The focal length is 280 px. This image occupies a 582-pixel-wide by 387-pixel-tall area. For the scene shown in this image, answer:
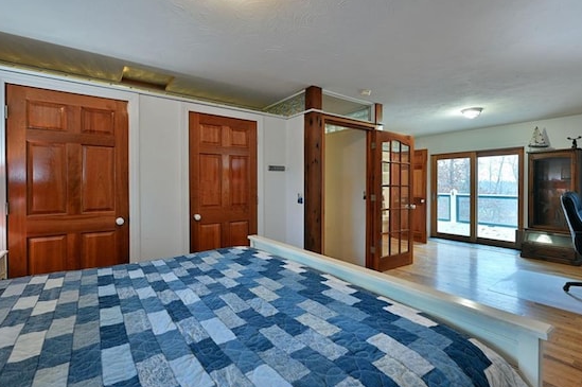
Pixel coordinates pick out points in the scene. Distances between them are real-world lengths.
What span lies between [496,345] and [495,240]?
18.3 feet

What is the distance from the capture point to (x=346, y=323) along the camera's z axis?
3.46 ft

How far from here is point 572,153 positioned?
14.2ft

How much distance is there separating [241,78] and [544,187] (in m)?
5.31

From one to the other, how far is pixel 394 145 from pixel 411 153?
1.51 feet

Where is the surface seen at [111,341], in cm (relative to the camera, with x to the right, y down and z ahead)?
(-60, 50, 96)

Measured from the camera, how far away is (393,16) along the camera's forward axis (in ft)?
6.14

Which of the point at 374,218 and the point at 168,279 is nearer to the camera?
the point at 168,279

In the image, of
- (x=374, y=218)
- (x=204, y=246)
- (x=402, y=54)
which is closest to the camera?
(x=402, y=54)

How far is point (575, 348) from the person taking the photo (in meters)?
2.15

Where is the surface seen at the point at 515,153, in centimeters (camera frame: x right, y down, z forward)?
(416, -75, 511)

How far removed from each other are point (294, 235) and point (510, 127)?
472 cm

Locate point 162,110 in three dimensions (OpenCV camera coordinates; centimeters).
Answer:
(-133, -86, 287)

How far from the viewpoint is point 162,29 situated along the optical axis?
204cm

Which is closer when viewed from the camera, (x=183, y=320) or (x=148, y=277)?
(x=183, y=320)

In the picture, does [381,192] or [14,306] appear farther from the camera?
[381,192]

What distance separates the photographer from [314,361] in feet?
2.75

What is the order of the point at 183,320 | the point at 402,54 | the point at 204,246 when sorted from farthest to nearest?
the point at 204,246, the point at 402,54, the point at 183,320

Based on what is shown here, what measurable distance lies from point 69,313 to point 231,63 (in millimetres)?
2303

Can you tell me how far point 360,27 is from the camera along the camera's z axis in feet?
6.57

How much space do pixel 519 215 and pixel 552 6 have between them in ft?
14.8

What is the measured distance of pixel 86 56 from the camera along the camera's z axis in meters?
2.54

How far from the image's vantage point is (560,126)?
15.3 ft
